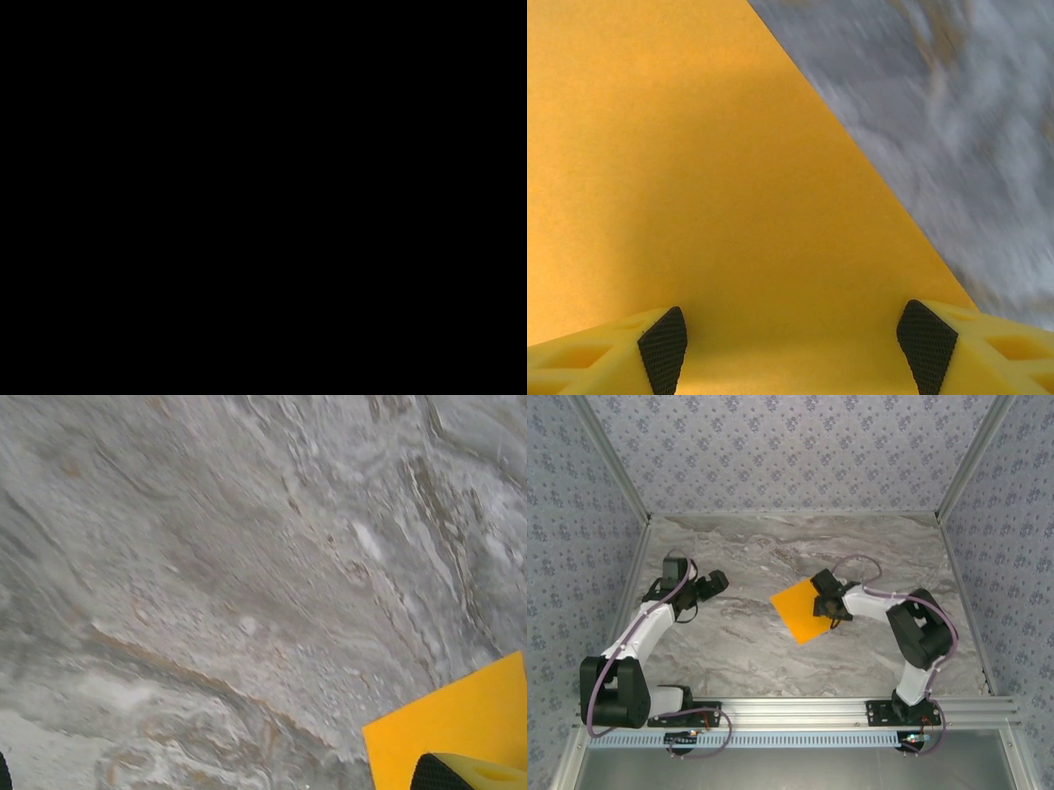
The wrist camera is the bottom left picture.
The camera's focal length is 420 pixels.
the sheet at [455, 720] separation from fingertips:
28.6cm
